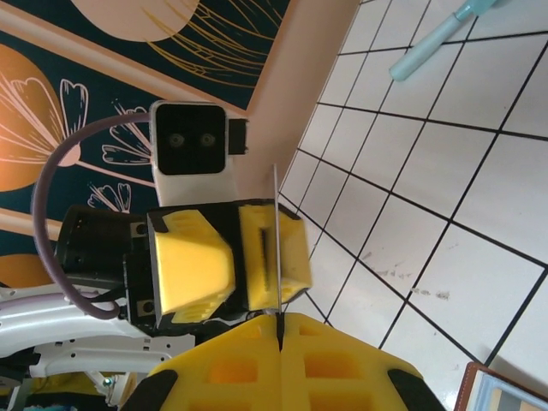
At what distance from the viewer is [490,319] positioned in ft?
0.968

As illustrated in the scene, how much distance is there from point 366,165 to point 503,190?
0.676 feet

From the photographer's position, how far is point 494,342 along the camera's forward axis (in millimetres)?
288

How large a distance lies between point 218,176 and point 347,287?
31.6cm

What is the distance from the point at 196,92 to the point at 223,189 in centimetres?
53.3

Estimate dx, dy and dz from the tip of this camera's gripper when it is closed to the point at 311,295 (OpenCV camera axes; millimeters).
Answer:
(57, 102, 439)

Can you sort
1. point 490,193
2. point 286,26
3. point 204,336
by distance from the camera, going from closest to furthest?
point 490,193
point 204,336
point 286,26

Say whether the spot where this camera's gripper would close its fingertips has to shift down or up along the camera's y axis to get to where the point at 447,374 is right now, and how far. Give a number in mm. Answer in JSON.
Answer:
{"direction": "down", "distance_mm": 121}

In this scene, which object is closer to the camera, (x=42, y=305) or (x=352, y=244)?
(x=42, y=305)

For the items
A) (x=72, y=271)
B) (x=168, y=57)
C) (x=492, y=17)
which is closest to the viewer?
(x=72, y=271)

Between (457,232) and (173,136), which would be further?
(457,232)

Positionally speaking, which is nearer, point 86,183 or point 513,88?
point 513,88

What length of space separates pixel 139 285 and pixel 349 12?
690 millimetres

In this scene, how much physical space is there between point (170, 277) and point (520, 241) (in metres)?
0.301

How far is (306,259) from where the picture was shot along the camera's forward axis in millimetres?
156

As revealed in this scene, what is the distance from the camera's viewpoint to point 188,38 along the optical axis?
64.4cm

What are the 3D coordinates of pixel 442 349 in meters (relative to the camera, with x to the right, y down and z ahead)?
(0.163, 0.136, 0.325)

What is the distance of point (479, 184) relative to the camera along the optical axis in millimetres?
339

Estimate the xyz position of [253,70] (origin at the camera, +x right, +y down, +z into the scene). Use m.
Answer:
(-0.043, -0.287, 0.699)

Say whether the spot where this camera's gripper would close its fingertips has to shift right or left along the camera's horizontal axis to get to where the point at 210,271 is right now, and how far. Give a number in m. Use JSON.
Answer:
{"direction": "left", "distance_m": 0.027}

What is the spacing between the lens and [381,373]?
0.061m

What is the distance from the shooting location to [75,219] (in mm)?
244

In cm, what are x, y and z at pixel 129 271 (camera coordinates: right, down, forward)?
(-8.1, 3.5, 19.0)

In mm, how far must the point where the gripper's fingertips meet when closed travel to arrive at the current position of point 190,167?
134

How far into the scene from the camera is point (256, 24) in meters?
0.674

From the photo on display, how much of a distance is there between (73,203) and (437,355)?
670 millimetres

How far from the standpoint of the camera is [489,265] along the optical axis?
308 mm
